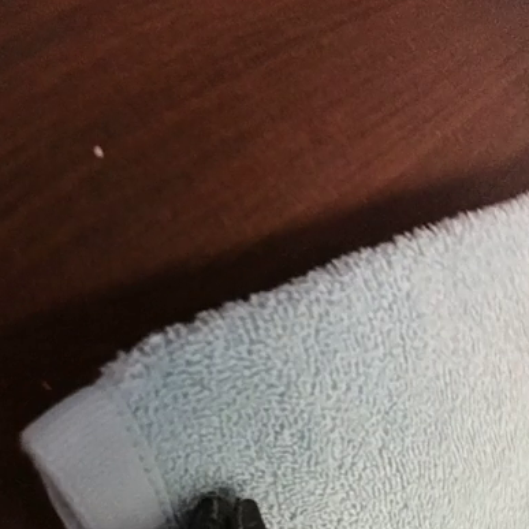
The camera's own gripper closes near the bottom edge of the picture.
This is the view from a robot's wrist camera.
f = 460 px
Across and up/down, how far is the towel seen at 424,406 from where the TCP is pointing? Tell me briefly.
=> It needs 56 millimeters right and 6 millimeters up.
